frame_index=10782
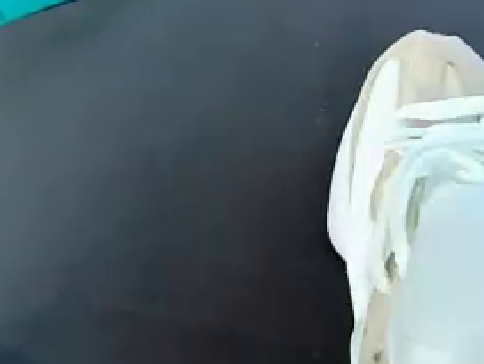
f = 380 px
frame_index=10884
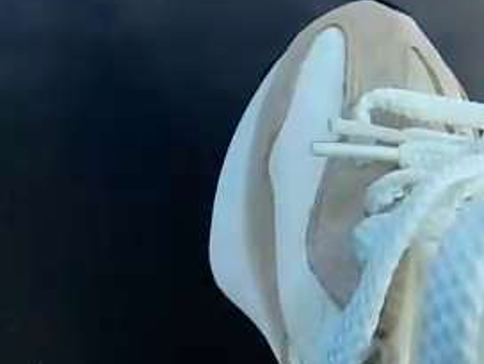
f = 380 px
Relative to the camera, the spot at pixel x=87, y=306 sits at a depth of 17 cm.
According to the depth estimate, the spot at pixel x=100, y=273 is 17 cm from the camera.
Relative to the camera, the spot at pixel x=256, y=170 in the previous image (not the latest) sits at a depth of 22 cm.
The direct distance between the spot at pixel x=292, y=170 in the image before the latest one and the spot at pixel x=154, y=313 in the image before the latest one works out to 11 cm.
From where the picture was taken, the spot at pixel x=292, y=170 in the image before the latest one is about 21 cm away.
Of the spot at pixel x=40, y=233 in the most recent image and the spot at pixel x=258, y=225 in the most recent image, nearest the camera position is the spot at pixel x=258, y=225 in the most recent image.
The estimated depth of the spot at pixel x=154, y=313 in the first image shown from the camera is 20 cm.
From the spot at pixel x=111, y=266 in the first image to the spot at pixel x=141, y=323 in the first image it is 4 cm.
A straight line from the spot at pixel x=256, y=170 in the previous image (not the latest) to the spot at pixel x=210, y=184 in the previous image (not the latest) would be 3 cm long.
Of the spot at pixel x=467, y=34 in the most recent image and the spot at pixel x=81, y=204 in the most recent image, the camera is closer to the spot at pixel x=81, y=204 in the most recent image.
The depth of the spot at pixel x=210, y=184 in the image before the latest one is 22 cm.
